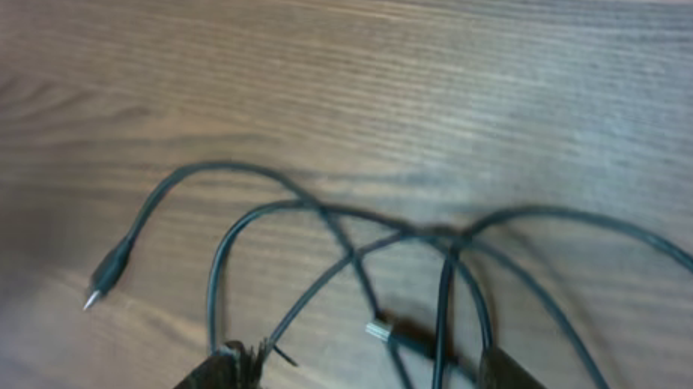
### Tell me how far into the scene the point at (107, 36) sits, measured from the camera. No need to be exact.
32 cm

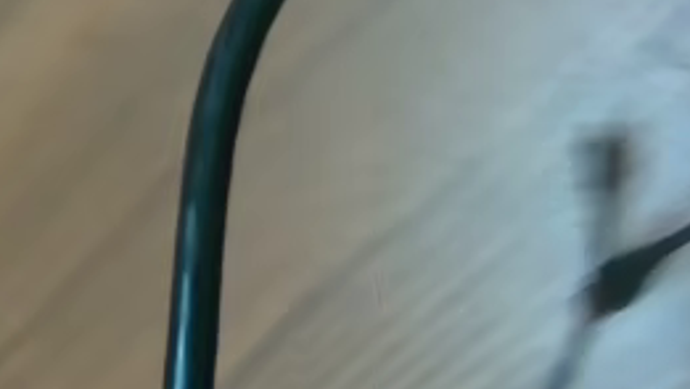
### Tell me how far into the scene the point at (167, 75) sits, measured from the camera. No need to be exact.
46 cm

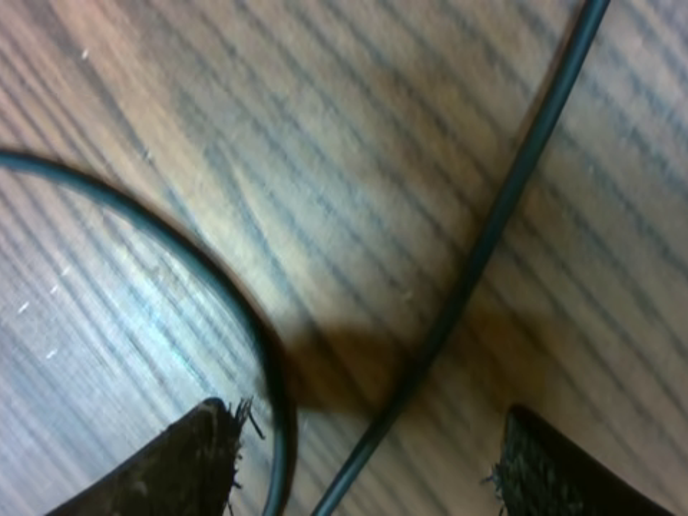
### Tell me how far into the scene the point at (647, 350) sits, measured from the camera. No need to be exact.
9 cm

